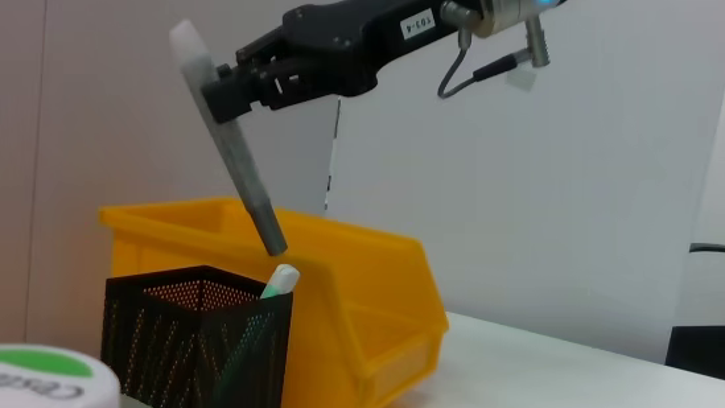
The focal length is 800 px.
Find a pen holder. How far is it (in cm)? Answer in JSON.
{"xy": [200, 353], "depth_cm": 39.8}
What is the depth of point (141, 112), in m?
0.626
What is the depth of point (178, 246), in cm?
53.1
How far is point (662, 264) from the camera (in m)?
0.838
